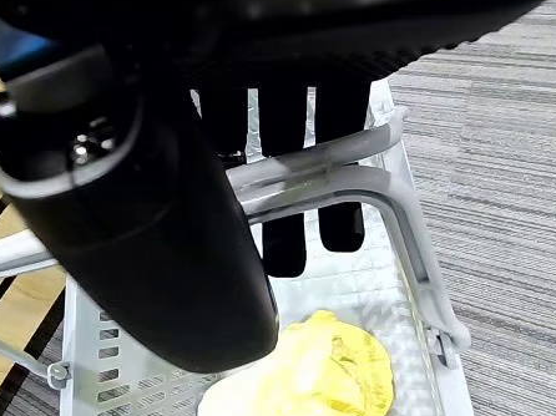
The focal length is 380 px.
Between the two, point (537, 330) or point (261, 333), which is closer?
point (261, 333)

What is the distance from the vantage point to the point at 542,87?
0.818m

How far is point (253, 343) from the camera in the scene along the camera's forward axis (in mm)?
88

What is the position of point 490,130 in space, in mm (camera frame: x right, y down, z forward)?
(423, -157, 786)

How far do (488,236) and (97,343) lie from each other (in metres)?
0.627

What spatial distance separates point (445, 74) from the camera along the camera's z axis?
0.890m

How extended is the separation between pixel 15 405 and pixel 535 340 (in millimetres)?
850

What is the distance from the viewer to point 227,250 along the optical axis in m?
0.068

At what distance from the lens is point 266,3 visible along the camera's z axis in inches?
1.93

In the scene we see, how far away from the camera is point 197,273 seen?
6.5 cm

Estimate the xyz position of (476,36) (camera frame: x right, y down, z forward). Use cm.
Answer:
(3.2, -2.7, 6.2)

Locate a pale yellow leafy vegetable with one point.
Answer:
(307,391)

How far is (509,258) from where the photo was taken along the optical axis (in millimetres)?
640

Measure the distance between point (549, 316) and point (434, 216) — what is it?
0.726ft

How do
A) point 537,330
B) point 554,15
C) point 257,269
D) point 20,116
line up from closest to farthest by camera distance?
point 20,116 → point 257,269 → point 537,330 → point 554,15

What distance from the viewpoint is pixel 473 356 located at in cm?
57.1

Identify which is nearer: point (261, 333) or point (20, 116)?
point (20, 116)

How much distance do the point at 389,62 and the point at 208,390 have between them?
1.173ft
